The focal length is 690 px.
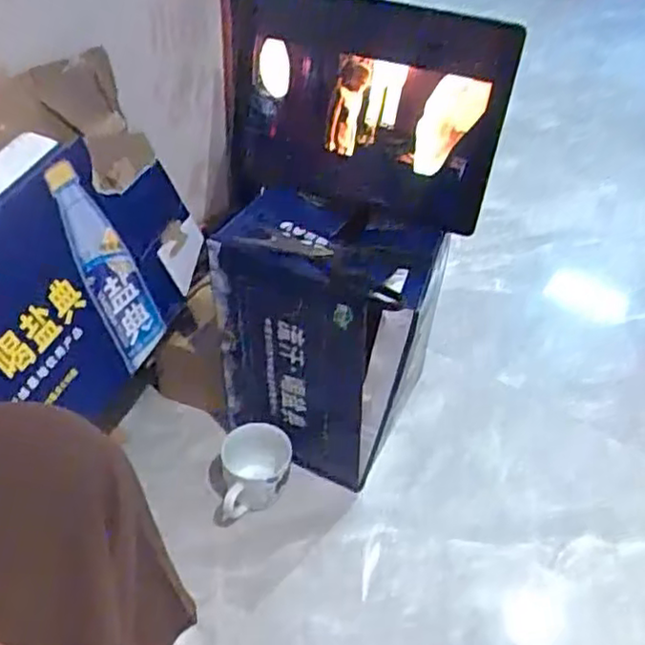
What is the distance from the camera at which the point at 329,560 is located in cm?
82.0

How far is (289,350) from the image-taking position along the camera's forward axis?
2.590 feet

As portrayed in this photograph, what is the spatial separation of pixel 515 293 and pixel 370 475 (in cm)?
54.9

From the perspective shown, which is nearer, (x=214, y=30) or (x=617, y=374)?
(x=214, y=30)

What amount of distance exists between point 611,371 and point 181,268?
0.719 meters

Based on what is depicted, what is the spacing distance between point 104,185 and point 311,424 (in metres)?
0.369

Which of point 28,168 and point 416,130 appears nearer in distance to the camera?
point 28,168

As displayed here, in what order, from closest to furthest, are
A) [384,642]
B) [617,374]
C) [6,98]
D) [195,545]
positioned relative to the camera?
1. [6,98]
2. [384,642]
3. [195,545]
4. [617,374]

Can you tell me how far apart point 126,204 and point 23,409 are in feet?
1.457

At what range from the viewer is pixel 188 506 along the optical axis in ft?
2.893

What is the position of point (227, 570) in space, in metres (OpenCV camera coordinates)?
(-0.111, 0.290, 0.809)

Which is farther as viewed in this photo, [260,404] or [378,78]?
[260,404]

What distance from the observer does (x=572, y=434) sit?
1.003 meters

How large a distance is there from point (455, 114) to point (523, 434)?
49.3 centimetres

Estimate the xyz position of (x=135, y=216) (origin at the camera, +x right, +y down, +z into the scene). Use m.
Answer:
(-0.215, -0.122, 0.791)

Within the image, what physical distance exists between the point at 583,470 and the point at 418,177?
1.558 feet

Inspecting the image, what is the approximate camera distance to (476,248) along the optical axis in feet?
4.467

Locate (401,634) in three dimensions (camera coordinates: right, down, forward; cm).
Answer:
(8.6, 34.2, 75.8)

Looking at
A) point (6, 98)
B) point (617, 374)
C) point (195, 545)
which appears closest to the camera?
point (6, 98)

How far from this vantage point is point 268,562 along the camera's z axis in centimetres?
81.9

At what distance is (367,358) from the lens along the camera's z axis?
0.743 metres

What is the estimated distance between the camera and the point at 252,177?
913 millimetres

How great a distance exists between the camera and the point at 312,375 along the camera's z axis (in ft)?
2.628
